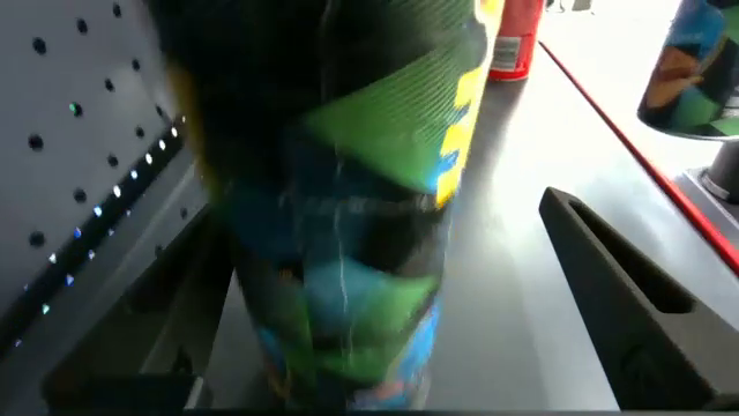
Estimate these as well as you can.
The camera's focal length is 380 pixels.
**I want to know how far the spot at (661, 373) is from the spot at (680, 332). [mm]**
approximately 9 millimetres

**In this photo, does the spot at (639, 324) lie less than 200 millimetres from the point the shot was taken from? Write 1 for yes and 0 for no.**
1

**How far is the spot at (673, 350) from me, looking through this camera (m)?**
approximately 0.069 metres

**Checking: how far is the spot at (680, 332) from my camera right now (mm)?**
approximately 71 millimetres

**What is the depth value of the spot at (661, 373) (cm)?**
approximately 7.2 centimetres

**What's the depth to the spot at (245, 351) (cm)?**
approximately 18.0 centimetres

